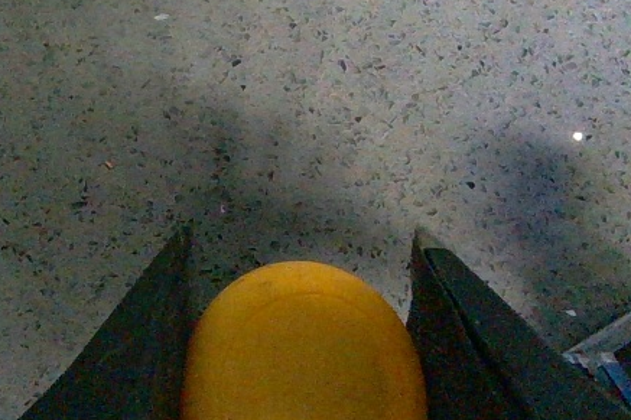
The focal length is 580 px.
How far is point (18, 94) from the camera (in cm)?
18.6
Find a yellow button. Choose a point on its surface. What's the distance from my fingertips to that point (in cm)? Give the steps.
Where the fingertips would meet: at (295, 249), depth ~ 10.2 cm
Yellow button: at (305, 371), depth ~ 8.0 cm
Ahead = object depth - fingertip depth = 8.0 - 10.2 = -2.2 cm
Right of the fingertips ~ 0.0 cm
Down from the fingertips ~ 1.3 cm
Straight-line distance = sqrt(ahead**2 + right**2 + down**2) = sqrt((-2.2)**2 + 0.0**2 + 1.3**2) = 2.6 cm
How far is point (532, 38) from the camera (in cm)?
19.4
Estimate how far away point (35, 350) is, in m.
0.15
